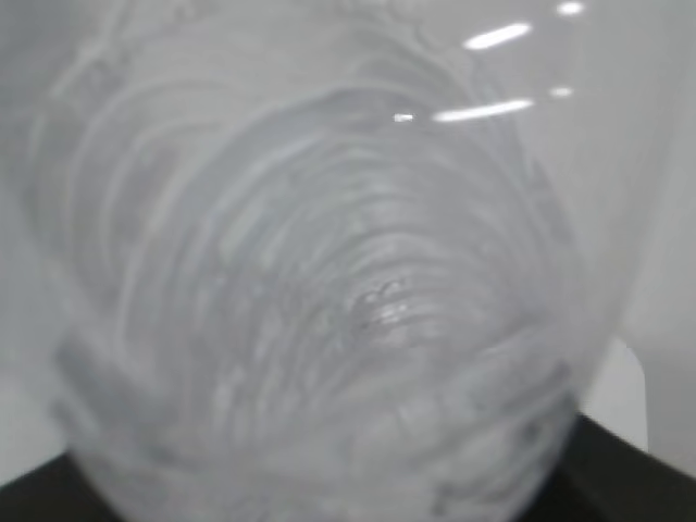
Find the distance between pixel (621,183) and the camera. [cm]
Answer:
38.5 cm from the camera.
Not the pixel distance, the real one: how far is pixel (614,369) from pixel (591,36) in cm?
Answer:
Close to 27.2 cm.
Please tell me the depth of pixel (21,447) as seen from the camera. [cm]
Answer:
Around 20.4 cm.
